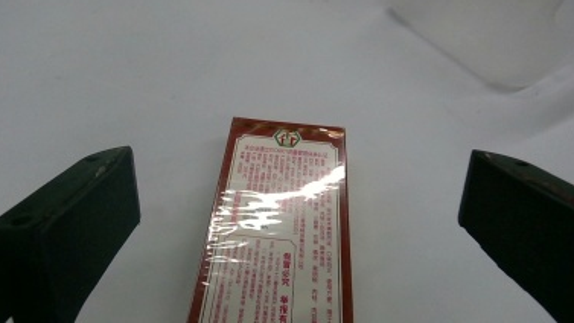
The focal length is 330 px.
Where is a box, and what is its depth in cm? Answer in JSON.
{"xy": [277, 224], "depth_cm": 13.9}
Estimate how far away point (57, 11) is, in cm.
27.3
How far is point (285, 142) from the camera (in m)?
0.167
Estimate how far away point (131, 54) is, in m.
0.242
